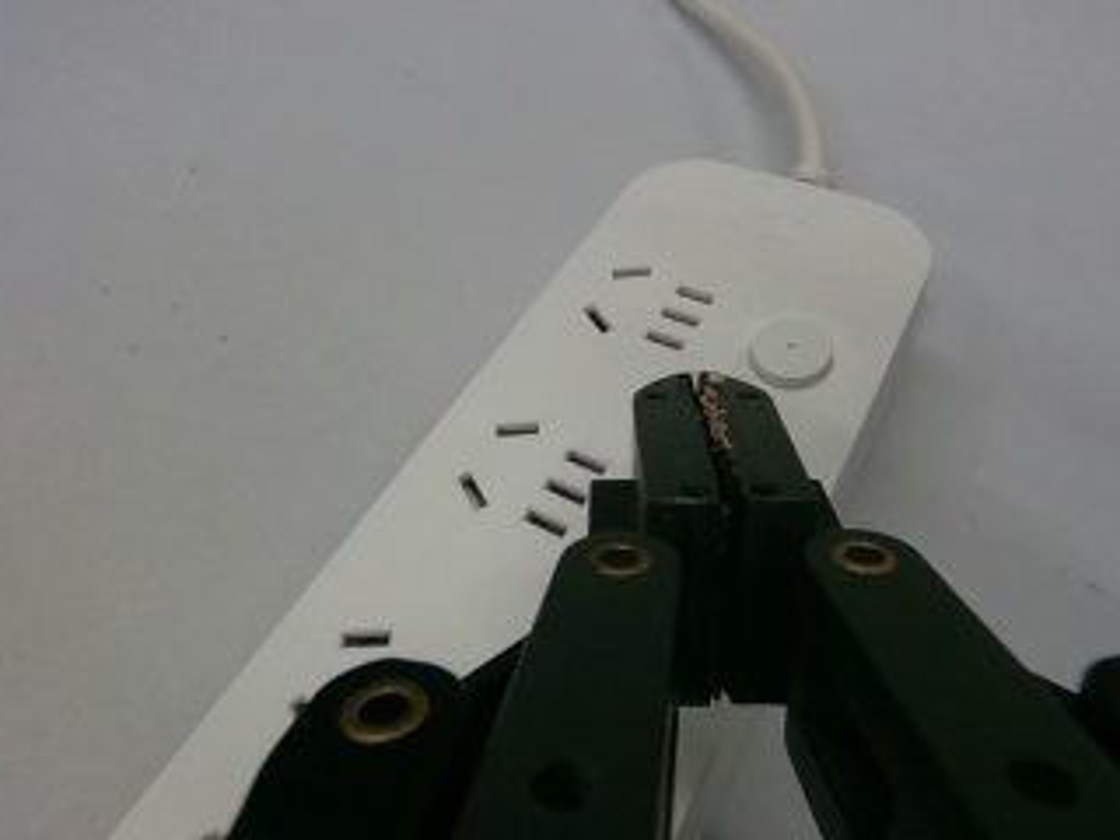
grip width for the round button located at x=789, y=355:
1.4 centimetres
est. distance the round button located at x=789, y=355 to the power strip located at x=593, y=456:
4.0 centimetres
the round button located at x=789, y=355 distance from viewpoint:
13.6 centimetres
